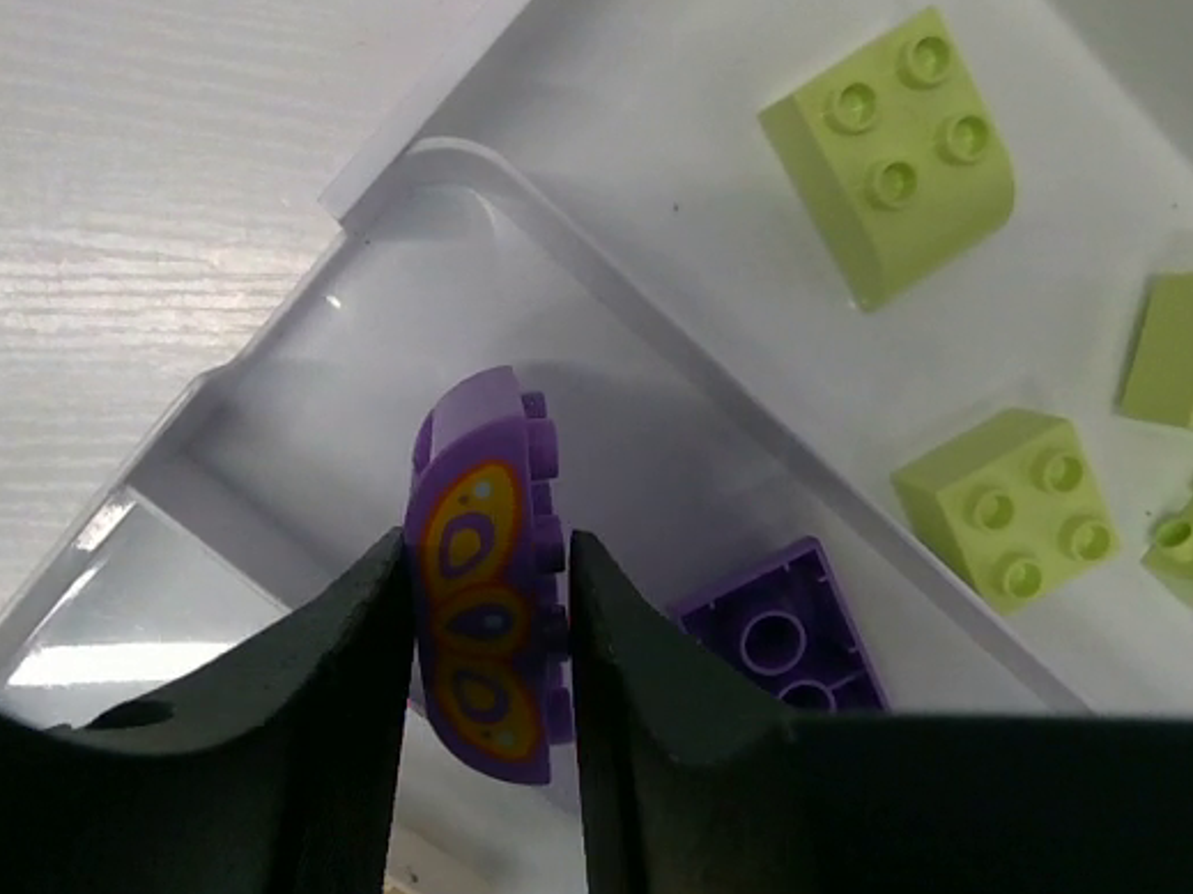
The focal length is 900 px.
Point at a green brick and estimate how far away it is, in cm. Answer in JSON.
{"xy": [890, 150], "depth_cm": 16.6}
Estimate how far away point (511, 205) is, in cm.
17.1
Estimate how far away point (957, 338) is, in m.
0.191
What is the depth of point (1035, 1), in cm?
18.2
